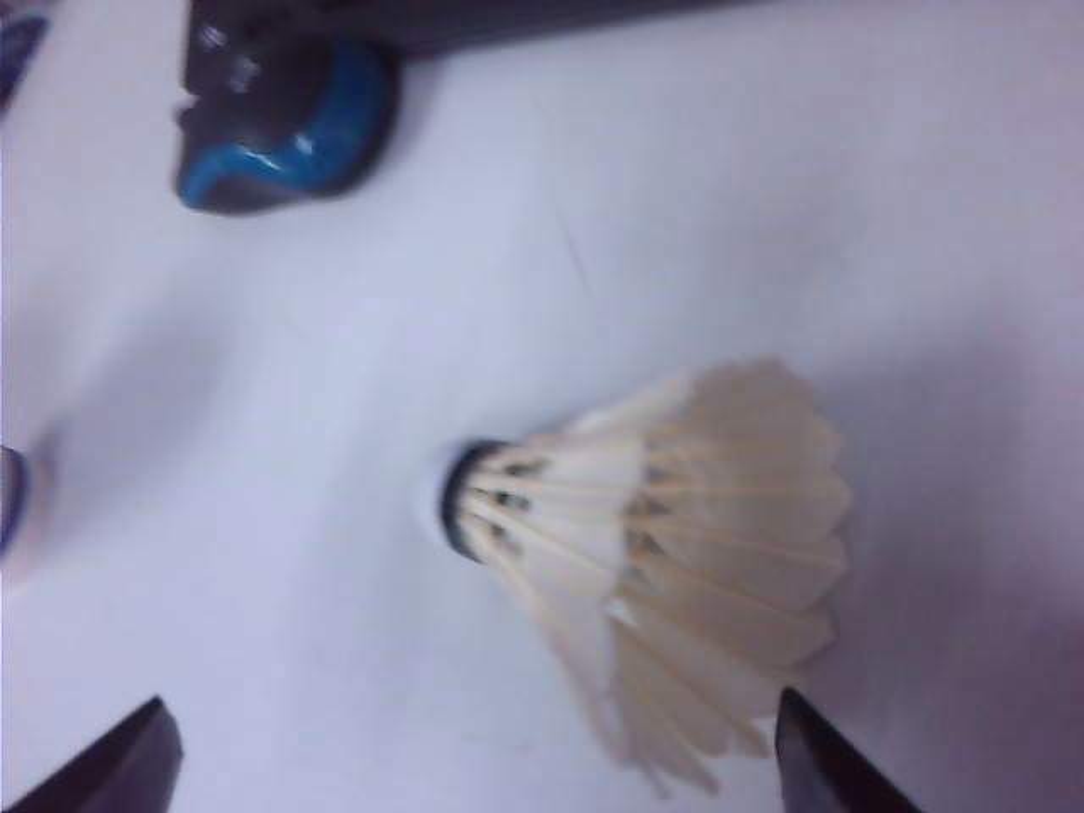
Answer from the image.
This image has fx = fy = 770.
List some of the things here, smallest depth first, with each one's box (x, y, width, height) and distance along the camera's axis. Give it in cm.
black plastic object: [439, 440, 66, 122]; 15.9 cm
blue and black computer mouse: [176, 36, 222, 177]; 24.0 cm
black plastic object: [176, 0, 542, 213]; 24.1 cm
black plastic object: [0, 447, 27, 105]; 27.2 cm

